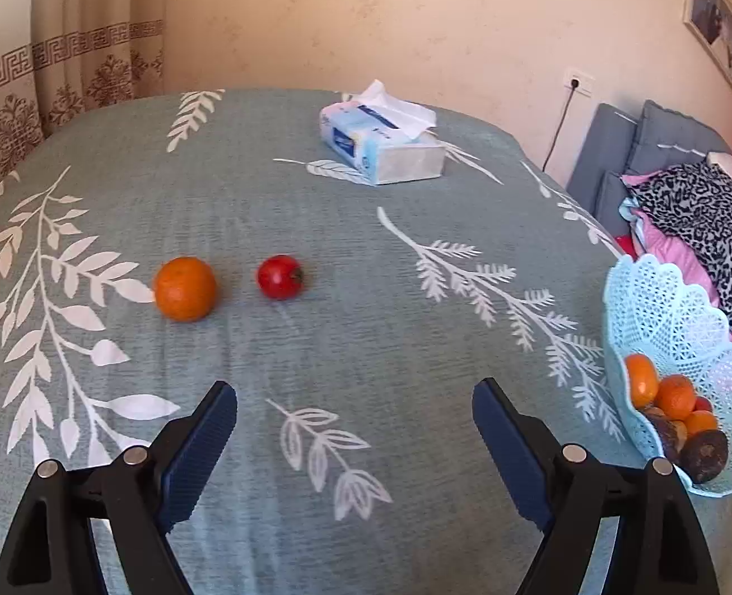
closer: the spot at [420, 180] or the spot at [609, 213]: The spot at [420, 180].
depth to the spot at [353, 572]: 0.114 meters.
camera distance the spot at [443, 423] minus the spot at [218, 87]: -0.686 meters.
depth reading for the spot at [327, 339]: 0.200 meters.
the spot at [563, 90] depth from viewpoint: 1.045 meters.
